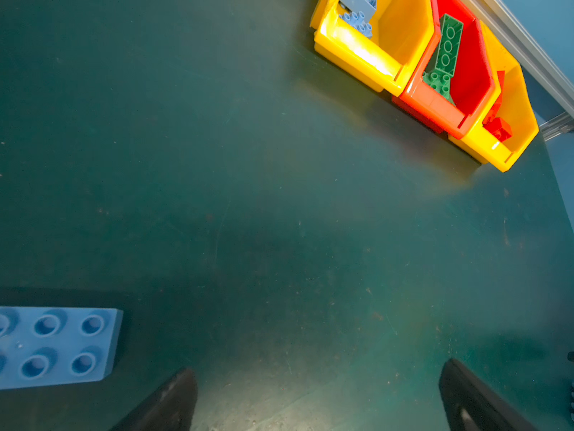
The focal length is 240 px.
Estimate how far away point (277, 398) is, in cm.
16.8
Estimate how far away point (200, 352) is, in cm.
15.3
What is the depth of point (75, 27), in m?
0.17
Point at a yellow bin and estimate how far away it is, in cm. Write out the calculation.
Position in the image: (381, 59)
Edge pixels: (315, 47), (425, 47)
Apparent size = 425 - 315 = 110 px
True size ≈ 12.8 cm
Distance from the camera = focal length * true size / apparent size = 240 * 12.8 / 110 = 27.9 cm
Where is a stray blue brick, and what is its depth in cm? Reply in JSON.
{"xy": [37, 346], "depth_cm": 10.7}
